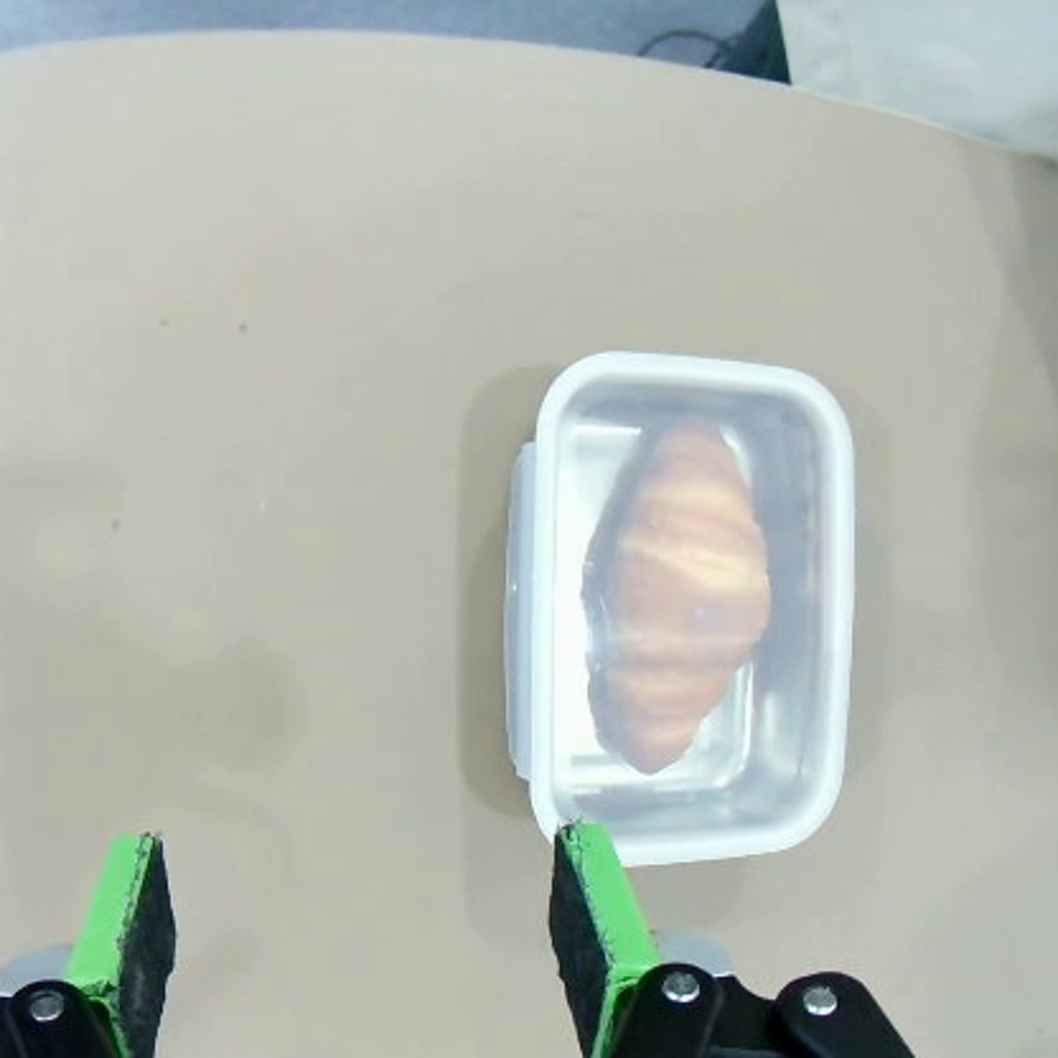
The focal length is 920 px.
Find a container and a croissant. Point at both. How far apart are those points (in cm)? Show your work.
Container: at (756, 782), depth ≈ 39.5 cm
Croissant: at (677, 583), depth ≈ 38.9 cm
Difference across the image ≈ 9.8 cm
Depth difference = 39.5 - 38.9 = 0.6 cm
Distance = √(difference across the image² + depth difference²) = √(9.8² + 0.6²) = 9.8 cm
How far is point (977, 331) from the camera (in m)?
0.405
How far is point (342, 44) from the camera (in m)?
0.355
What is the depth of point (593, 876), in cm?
12.6
